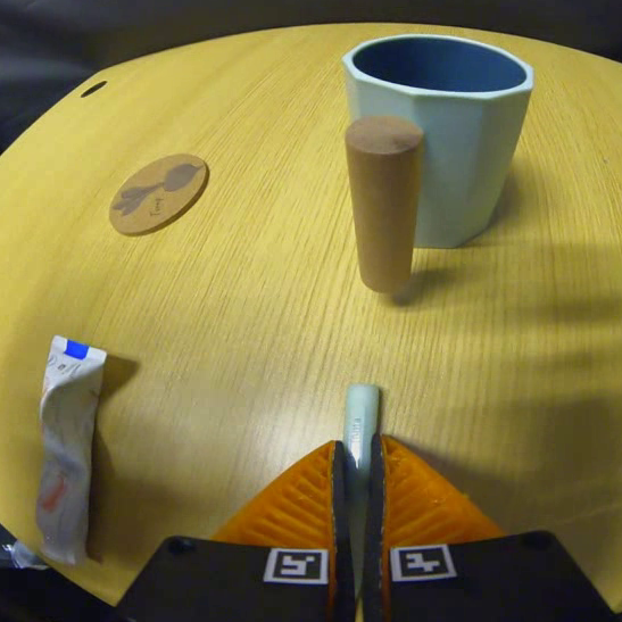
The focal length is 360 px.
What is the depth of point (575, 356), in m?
0.15
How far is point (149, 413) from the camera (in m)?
0.16
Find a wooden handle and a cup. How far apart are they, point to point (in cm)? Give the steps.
Wooden handle: pixel (382, 139), depth ≈ 9.3 cm
Cup: pixel (448, 82), depth ≈ 15.6 cm
Difference across the image ≈ 8.8 cm
Depth difference = 15.6 − 9.3 = 6.3 cm
Total distance = √(difference across the image² + depth difference²) = √(8.8² + 6.3²) = 10.8 cm
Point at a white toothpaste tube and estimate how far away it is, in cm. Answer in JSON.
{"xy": [74, 361], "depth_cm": 15.7}
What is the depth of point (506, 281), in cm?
17.7
